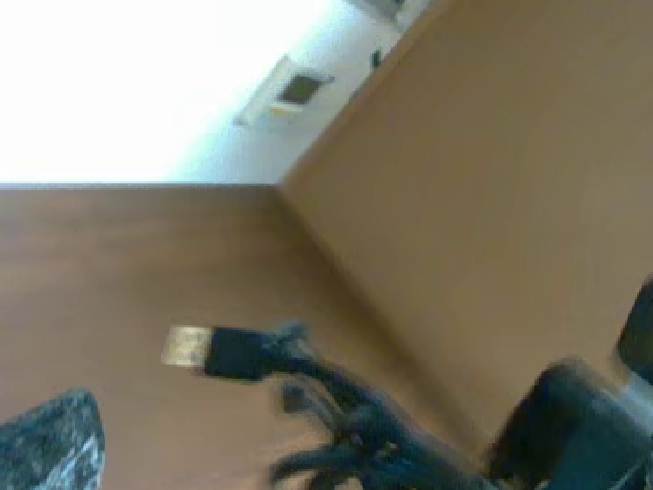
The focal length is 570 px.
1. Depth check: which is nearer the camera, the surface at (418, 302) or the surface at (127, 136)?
The surface at (127, 136) is in front.
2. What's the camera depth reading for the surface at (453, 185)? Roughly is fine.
Depth: 93 cm.
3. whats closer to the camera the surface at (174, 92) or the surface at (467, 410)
The surface at (174, 92) sits closer.
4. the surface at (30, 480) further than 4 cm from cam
Yes
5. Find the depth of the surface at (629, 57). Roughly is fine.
The surface at (629, 57) sits about 78 cm away.
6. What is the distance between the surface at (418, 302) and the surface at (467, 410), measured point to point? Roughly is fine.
Around 20 cm, point to point.
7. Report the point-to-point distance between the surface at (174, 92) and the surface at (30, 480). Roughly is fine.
Straight line: 70 cm.
